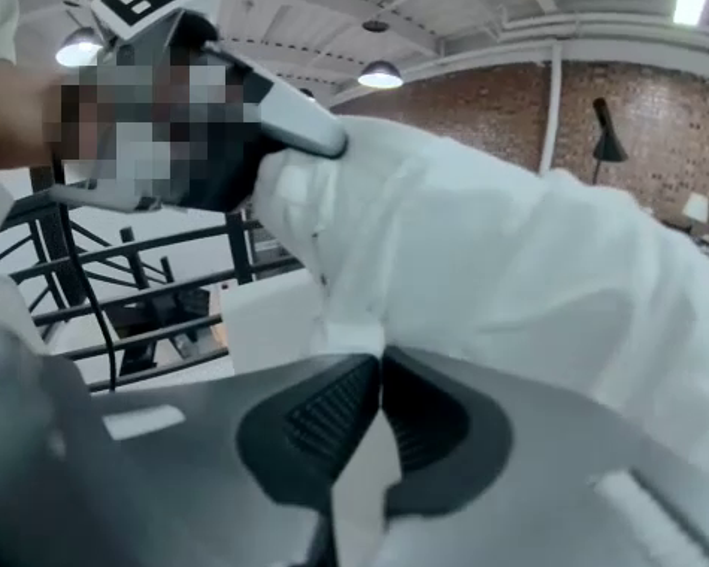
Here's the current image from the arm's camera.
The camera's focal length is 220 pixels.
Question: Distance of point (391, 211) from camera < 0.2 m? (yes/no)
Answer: Yes.

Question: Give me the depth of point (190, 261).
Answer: Approximately 4.48 m.

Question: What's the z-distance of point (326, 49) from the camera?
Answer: About 2.37 m from the camera.

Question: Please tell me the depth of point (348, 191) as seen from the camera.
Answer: It's about 0.13 m away.

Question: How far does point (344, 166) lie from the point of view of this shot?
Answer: It's roughly 0.14 m from the lens.

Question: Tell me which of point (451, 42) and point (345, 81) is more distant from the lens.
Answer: It would be point (345, 81).

